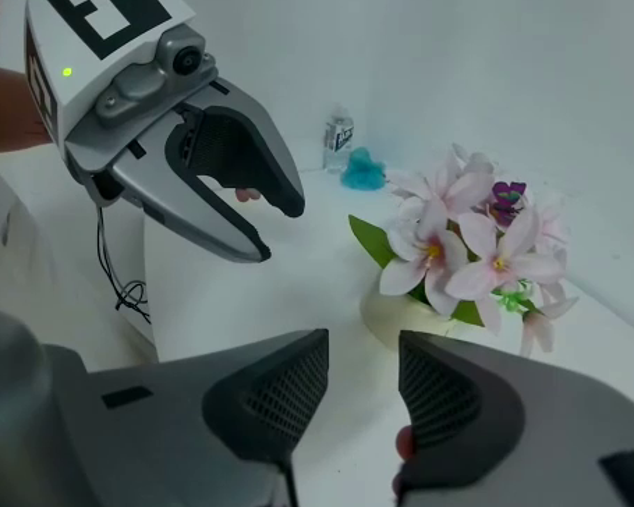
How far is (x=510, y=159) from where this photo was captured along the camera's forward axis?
0.903 ft

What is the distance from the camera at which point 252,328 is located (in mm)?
231

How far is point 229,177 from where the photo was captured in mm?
164

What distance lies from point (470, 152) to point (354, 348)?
1.456ft

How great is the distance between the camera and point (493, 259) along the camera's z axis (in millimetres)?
93

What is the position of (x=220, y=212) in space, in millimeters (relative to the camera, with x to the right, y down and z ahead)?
(-44, -18, 93)

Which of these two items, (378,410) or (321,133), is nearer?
(378,410)

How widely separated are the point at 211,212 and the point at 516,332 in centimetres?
34.9

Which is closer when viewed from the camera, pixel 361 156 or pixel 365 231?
pixel 365 231

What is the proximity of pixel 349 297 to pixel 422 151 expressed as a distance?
0.411 m

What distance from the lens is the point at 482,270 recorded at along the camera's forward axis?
0.092 m

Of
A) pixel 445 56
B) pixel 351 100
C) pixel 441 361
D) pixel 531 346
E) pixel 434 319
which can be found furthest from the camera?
pixel 351 100

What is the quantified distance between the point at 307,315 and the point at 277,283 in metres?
0.060

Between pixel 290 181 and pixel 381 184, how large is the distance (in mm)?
410

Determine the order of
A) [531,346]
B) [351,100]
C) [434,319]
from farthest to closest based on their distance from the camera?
[351,100] → [434,319] → [531,346]

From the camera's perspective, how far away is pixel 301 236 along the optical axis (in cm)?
34.9

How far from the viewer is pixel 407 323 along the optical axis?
176 millimetres

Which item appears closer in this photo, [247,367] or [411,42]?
[247,367]

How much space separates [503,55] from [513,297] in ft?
1.539

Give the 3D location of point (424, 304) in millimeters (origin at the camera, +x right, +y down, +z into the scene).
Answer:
(89, 45, 161)

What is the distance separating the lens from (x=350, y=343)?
21.6 centimetres

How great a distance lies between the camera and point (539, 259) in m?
0.078

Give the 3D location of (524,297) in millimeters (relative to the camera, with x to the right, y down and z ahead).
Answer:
(138, 35, 100)
